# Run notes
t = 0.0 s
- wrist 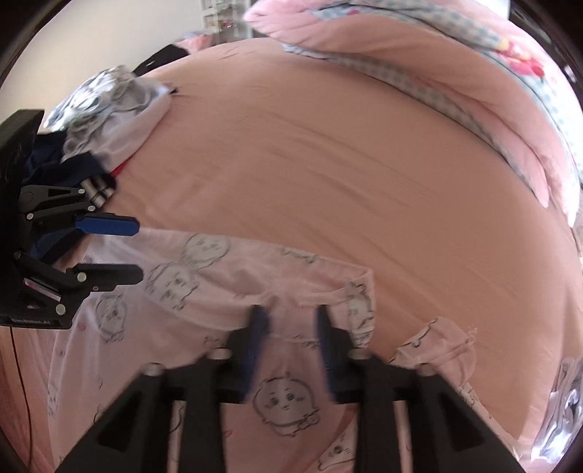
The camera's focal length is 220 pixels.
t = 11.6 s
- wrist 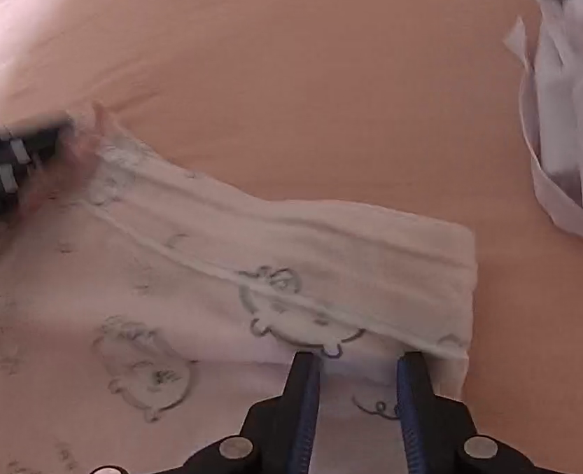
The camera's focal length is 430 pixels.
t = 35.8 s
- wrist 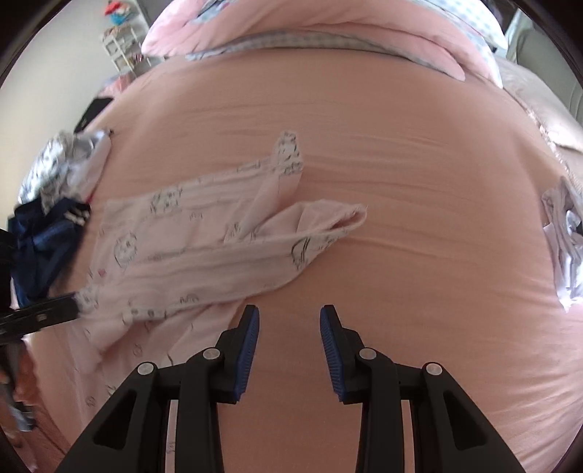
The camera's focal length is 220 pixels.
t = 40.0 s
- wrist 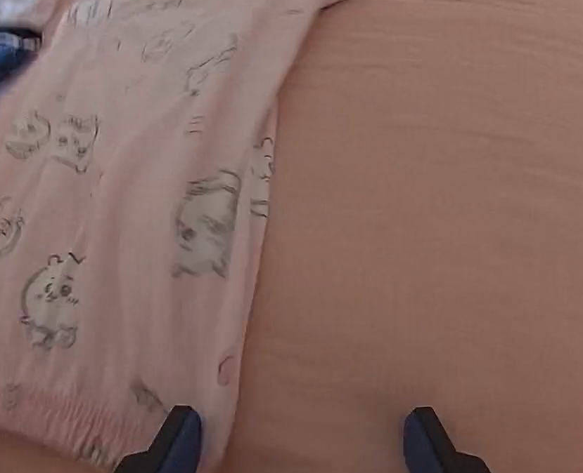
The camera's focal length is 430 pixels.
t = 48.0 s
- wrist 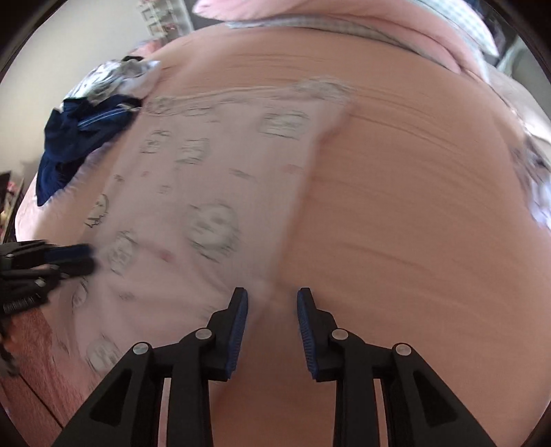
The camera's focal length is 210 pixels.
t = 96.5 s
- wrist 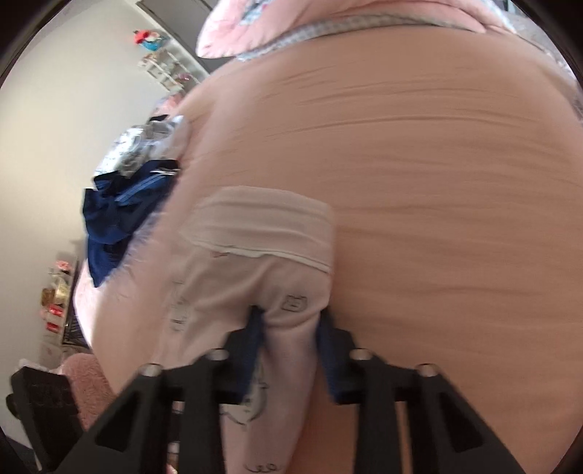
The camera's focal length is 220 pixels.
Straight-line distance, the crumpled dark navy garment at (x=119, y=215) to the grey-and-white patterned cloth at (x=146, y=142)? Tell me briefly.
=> Roughly 17.0 cm.
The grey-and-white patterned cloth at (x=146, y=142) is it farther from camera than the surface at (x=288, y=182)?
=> Yep
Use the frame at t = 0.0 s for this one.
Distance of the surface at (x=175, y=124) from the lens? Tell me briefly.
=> 28.4 cm.
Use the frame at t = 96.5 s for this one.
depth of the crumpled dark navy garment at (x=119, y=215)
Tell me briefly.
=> It's roughly 26.5 cm from the lens.
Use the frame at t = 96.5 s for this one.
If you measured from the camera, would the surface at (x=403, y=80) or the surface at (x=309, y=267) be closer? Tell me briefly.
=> The surface at (x=309, y=267), it seems.
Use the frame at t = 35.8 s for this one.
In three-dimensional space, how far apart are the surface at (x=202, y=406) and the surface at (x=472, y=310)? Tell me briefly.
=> Best guess: 15.5 cm.
